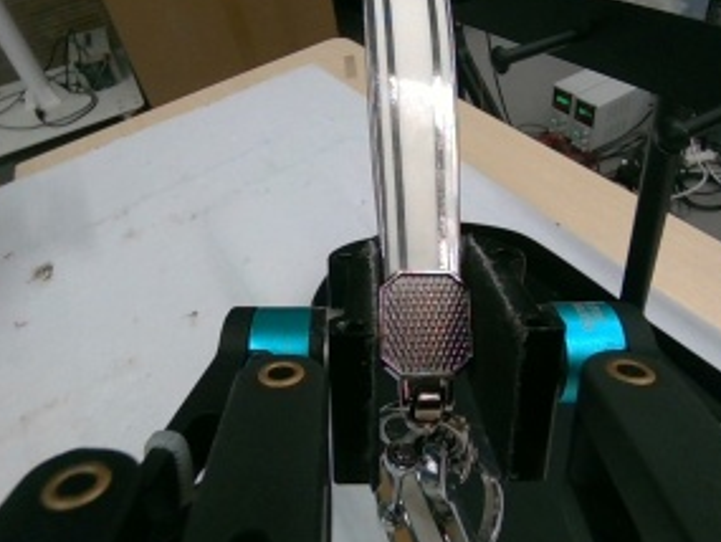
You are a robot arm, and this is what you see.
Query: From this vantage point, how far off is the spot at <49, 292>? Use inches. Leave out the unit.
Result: 16.7
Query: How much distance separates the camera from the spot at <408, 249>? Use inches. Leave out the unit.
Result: 3.9
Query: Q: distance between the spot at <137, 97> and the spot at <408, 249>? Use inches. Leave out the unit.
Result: 84.6
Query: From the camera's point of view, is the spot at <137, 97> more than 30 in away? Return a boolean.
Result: true
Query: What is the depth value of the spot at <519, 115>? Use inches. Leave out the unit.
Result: 68.3
